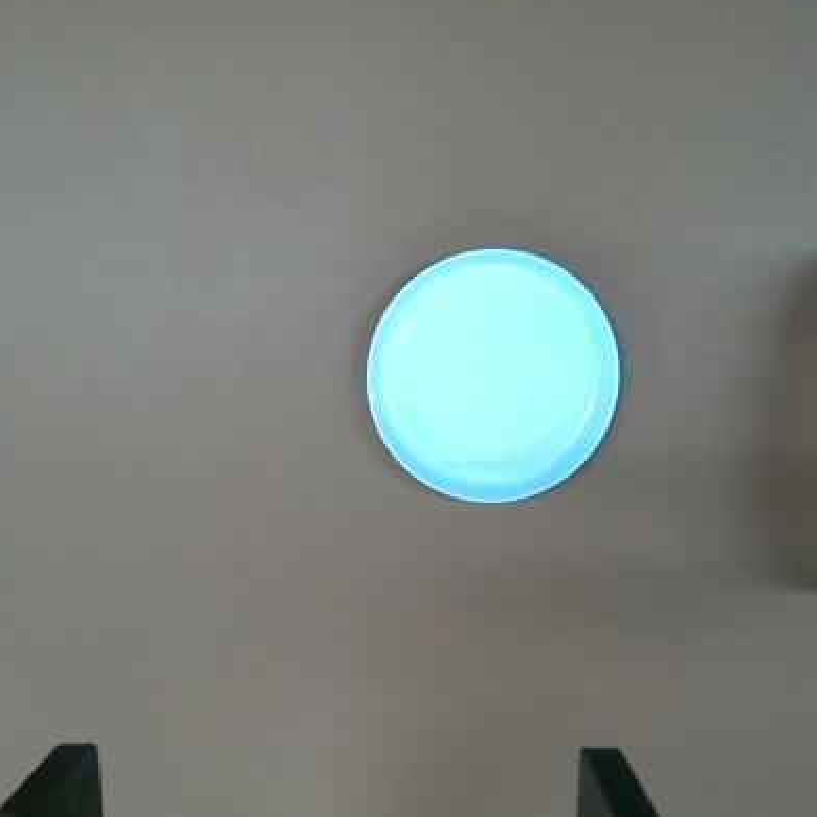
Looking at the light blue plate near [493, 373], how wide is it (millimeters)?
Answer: I'd estimate 185 millimeters.
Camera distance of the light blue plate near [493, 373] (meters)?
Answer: That's 0.611 meters.
